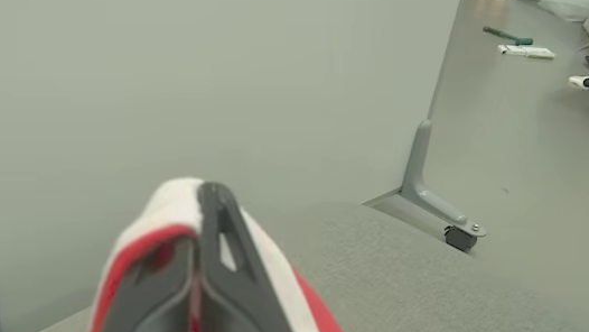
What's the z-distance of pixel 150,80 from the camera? 738 mm
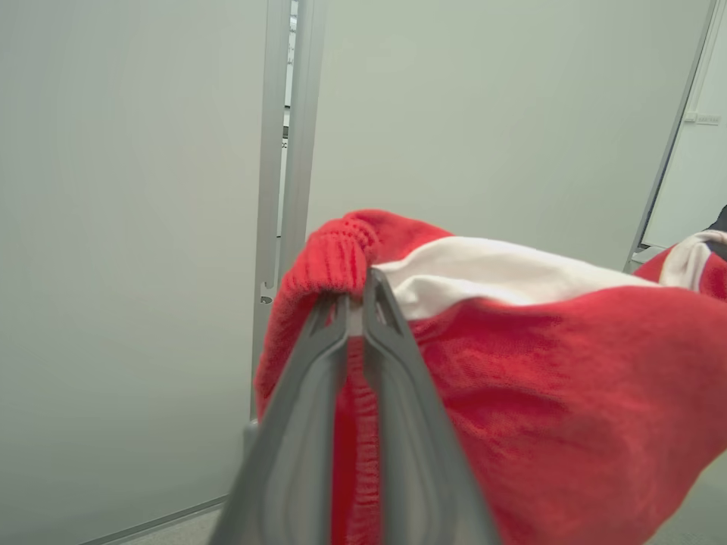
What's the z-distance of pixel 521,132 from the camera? 758 mm
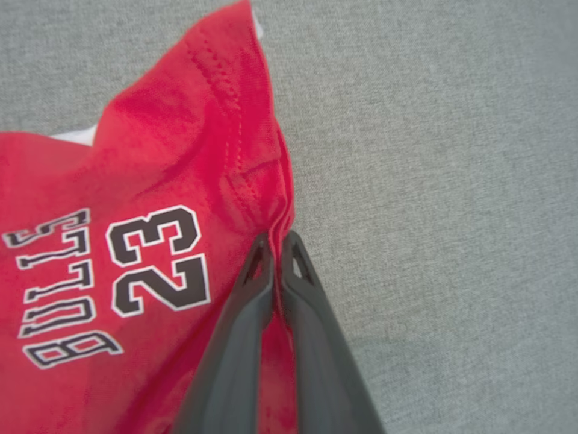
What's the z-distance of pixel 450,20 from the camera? 167 mm
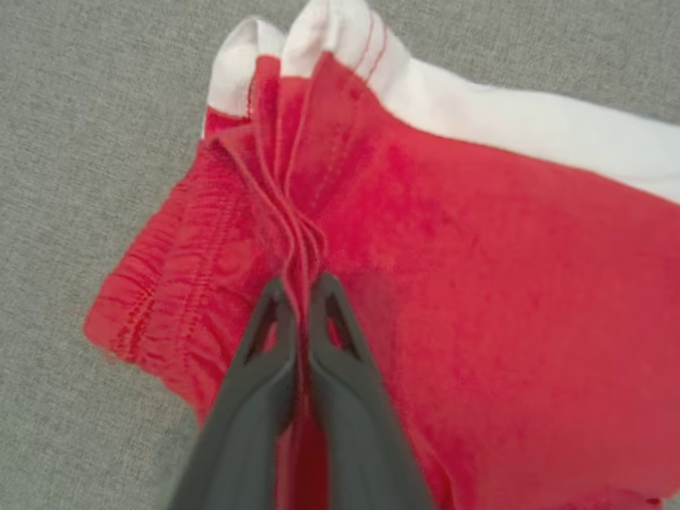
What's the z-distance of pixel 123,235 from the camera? 174 mm
